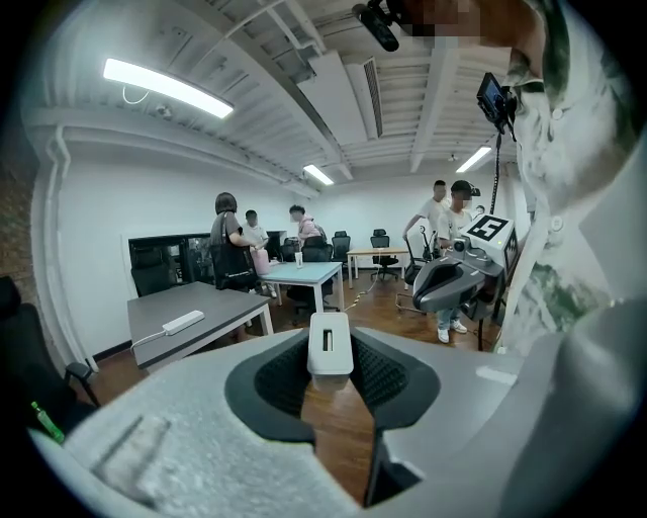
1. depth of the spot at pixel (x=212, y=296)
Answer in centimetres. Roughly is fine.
about 94 cm
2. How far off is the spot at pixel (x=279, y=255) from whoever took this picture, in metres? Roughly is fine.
about 3.89 m
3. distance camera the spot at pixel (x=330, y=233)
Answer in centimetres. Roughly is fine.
about 410 cm
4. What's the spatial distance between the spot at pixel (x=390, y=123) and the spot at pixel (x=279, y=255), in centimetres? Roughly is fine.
about 362 cm
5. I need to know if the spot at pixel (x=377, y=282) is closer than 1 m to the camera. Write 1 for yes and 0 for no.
0
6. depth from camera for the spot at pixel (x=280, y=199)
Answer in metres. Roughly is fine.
about 3.57 m
